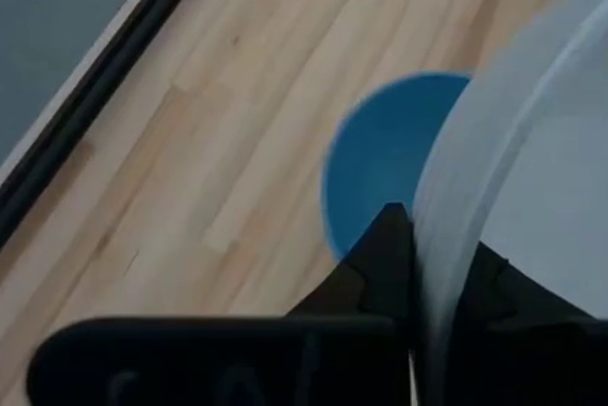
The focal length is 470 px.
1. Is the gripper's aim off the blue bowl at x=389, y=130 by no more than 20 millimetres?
Nope
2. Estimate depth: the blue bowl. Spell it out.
Two hundred ninety-six millimetres
